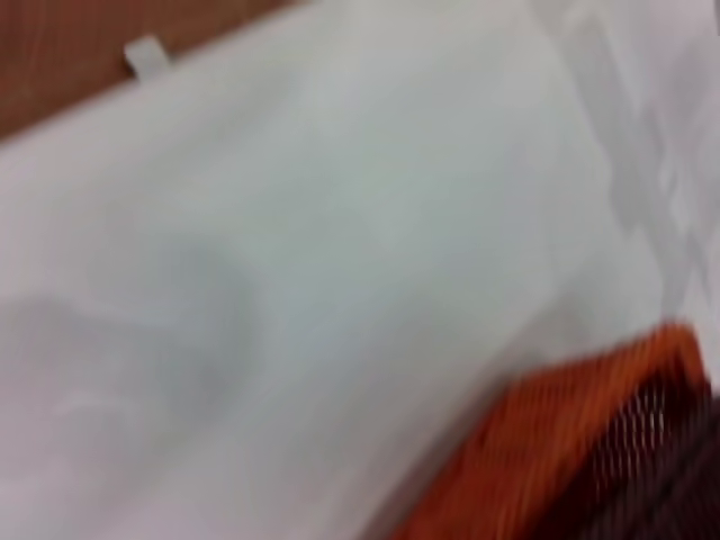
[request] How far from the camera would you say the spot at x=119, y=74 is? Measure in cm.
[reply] 23.5 cm
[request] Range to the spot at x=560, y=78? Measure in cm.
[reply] 43.5 cm
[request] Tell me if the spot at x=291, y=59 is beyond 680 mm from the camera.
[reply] No
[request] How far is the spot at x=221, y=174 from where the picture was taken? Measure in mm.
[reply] 264 mm
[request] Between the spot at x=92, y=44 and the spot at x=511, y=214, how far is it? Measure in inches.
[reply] 9.9 in
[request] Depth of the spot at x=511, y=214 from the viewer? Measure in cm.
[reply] 40.2 cm
